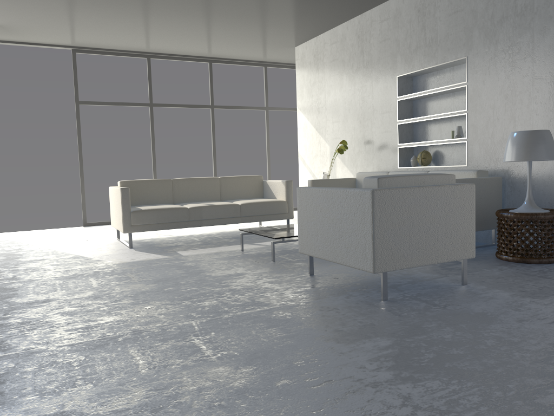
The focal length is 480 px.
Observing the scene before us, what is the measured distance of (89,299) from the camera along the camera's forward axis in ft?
9.09

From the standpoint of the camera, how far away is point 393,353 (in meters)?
1.82

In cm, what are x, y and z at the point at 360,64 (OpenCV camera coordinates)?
(99, -170, 571)

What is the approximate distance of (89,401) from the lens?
4.98ft

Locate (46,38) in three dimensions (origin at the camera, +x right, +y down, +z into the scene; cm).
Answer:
(-297, -218, 619)

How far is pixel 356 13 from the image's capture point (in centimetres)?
559

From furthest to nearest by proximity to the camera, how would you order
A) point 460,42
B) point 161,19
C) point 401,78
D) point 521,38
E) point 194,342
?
point 161,19 > point 401,78 > point 460,42 > point 521,38 > point 194,342

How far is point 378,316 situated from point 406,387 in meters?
0.74

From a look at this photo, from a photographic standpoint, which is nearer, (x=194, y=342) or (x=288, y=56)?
(x=194, y=342)

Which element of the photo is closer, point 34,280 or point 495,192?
point 34,280

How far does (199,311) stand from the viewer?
2467mm

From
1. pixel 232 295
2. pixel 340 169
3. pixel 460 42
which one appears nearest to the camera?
pixel 232 295

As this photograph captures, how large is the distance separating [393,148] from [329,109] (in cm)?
139

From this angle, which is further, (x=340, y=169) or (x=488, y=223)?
(x=340, y=169)

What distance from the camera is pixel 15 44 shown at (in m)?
6.33

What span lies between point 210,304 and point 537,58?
313cm

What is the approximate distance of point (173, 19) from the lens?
558 cm

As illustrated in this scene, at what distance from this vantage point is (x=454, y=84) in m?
4.74

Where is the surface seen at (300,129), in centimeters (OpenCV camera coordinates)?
(35, -115, 707)

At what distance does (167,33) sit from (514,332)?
5.53m

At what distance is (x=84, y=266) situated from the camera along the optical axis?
149 inches

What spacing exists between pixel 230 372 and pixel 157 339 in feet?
1.68

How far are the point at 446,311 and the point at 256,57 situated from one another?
6136mm
